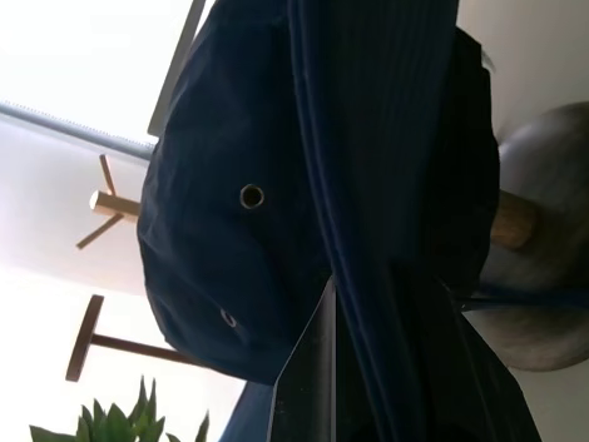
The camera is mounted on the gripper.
Guess how far the surface at (x=346, y=352) is from the lens. Report lengths in millimeters.
64
Let me know the depth of the surface at (x=420, y=428). Report lengths in millimeters.
58
How far away does the surface at (x=425, y=401) sit from the point where this was shot in millimeters?
60
Answer this for the image: the surface at (x=407, y=428) closer to the camera than the surface at (x=553, y=237)?
yes
For this image, determine the depth of the surface at (x=349, y=391). Report lengths in millimeters.
60
Depth of the surface at (x=524, y=334) from the viewer in millimeters?
255
I need the actual distance from the surface at (x=425, y=401) to the surface at (x=349, y=391), not the on-screen one. Report lengths in millimeters.
10
